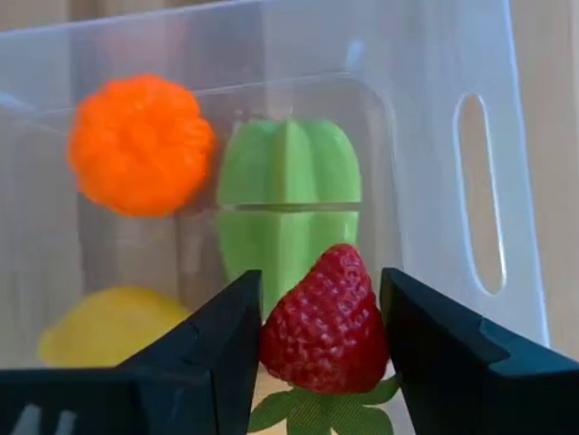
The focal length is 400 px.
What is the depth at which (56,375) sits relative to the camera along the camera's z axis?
0.117 ft

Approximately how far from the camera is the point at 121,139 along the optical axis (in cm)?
15.1

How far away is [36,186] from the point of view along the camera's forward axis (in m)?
0.181

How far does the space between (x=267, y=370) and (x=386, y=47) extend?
0.483 ft

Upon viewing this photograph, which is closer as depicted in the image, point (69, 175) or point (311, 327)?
point (311, 327)

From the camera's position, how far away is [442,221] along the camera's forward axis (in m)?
0.175

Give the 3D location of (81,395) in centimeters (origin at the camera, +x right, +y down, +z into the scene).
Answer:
(-1.9, 1.6, 3.5)

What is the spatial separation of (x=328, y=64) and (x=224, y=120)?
0.053 metres

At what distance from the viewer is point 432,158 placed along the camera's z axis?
0.175 m

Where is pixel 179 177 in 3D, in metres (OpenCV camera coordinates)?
(-0.043, -0.016, 0.154)

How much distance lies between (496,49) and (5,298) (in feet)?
0.816

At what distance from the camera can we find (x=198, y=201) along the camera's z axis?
0.177 metres

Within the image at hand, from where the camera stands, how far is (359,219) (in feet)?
0.578

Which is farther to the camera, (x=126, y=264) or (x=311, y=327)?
(x=126, y=264)

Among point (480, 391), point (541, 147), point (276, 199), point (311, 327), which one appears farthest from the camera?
point (541, 147)

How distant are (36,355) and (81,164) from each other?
9.6cm

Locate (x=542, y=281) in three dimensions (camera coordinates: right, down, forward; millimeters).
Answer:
(111, 28, 174)

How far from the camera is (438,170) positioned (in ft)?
0.575

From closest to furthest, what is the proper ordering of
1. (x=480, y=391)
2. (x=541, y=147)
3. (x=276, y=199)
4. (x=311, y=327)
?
(x=480, y=391), (x=311, y=327), (x=276, y=199), (x=541, y=147)

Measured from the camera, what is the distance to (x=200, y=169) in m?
0.158

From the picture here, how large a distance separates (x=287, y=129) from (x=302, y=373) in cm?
8.3

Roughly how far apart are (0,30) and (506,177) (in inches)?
9.42

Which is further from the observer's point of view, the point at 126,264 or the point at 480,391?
the point at 126,264
